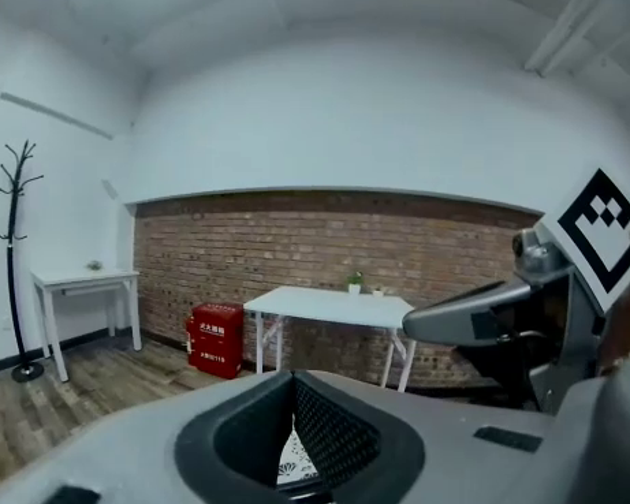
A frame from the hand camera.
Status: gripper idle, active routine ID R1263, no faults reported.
### Camera distance of point <258, 81>?
Roughly 1.39 meters.

### I want to know how far the red box at <215, 339> is from the camera.
Roughly 1.33 meters.

### Please tell me the depth of point <197, 150> as seen from the camera.
Roughly 1.46 meters.

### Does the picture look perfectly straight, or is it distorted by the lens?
Distorted, with a curved wide-angle look.

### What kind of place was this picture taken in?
It is an indoor room with wood-look flooring and a wall that is part brick and part white.

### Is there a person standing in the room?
No, nobody is visible.

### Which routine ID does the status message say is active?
The active routine ID is R1263.

